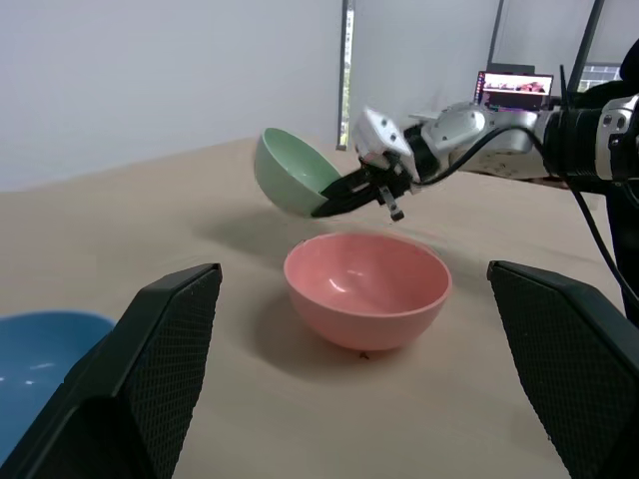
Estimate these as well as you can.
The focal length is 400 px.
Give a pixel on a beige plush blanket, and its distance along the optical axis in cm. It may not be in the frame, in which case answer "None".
None
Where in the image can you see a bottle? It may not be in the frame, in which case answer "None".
None
